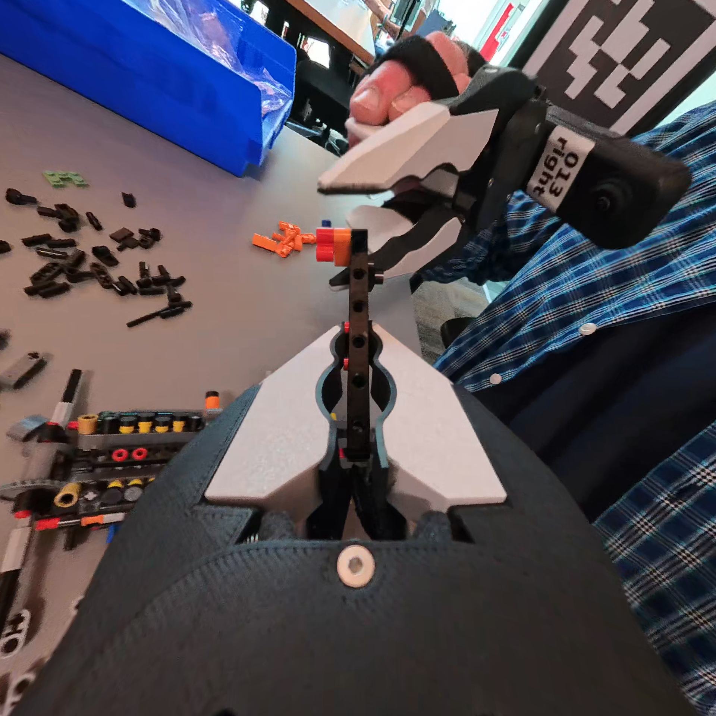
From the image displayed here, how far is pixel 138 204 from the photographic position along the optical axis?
0.279 m

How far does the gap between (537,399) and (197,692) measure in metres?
0.286

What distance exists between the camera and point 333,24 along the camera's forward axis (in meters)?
1.107

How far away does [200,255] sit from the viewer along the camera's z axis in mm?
284

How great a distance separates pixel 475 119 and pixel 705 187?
235 mm

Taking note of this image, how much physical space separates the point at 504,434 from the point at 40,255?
309 mm

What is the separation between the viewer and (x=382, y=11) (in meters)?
2.040

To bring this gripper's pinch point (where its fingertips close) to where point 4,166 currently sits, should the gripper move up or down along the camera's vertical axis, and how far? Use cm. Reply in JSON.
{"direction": "up", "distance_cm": 13.5}

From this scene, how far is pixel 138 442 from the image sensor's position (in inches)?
6.44

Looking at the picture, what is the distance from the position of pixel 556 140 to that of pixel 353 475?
223 mm

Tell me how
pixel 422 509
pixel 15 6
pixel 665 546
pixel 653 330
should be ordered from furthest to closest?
pixel 15 6, pixel 653 330, pixel 665 546, pixel 422 509

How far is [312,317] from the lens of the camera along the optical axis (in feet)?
1.024

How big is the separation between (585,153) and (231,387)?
0.889ft

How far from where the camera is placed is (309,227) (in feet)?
1.295

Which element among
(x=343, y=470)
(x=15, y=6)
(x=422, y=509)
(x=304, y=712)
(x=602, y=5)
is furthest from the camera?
(x=602, y=5)

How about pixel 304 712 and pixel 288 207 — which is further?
pixel 288 207

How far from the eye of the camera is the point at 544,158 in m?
0.190

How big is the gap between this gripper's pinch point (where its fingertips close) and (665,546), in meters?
0.229

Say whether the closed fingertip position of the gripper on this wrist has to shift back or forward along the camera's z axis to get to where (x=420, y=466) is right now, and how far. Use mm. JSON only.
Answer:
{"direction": "back", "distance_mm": 82}

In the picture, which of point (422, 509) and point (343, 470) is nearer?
point (422, 509)

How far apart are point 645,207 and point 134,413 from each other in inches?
11.44

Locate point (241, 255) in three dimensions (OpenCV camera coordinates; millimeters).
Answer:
(-120, -105, 309)

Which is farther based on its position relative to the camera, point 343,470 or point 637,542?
point 637,542

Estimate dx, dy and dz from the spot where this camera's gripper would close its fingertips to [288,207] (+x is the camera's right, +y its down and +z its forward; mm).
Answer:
(-91, -183, 243)

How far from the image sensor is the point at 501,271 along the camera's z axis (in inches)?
15.91

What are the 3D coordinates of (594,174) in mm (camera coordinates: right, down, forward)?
(131, -102, 166)

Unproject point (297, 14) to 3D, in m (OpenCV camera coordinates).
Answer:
(-0.231, -1.303, 1.140)
